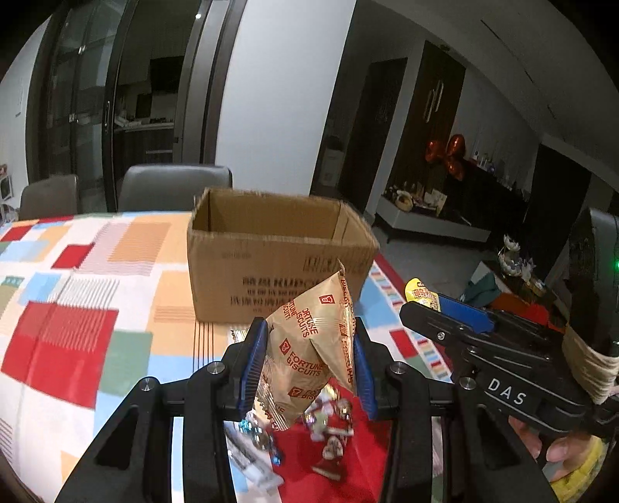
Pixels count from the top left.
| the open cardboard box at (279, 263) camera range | 27.3 cm |
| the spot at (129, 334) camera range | 26.1 cm |
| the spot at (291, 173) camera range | 135.1 cm |
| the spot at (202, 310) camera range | 29.8 cm |
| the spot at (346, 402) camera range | 24.9 cm |
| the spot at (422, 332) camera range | 13.4 cm |
